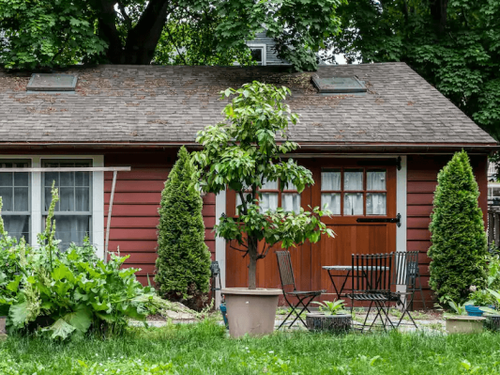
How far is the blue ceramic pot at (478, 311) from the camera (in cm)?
716.8
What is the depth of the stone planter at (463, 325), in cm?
667.2
